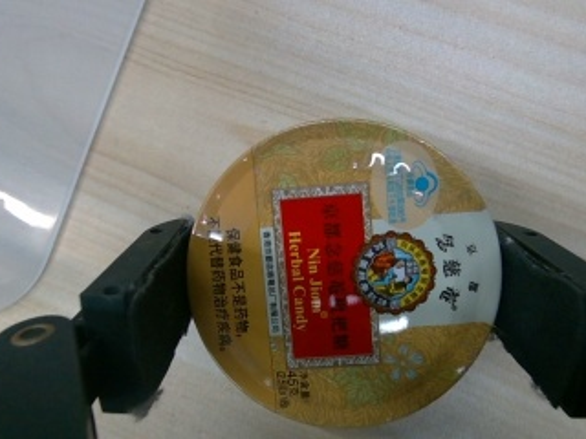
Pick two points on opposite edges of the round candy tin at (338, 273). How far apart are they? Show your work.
Real size ≈ 5.9 cm
Edges: (189, 273), (499, 273)
Size in the image = 499 - 189 = 310 px
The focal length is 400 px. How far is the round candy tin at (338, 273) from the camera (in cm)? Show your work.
Depth = focal length * real size / size in the image = 400 * 5.9 / 310 = 7.6 cm
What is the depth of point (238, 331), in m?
0.078
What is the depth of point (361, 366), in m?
0.077
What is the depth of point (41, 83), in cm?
11.9
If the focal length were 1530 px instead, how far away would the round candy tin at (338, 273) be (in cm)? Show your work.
Depth = focal length * real size / size in the image = 1530 * 5.9 / 310 = 29.1 cm
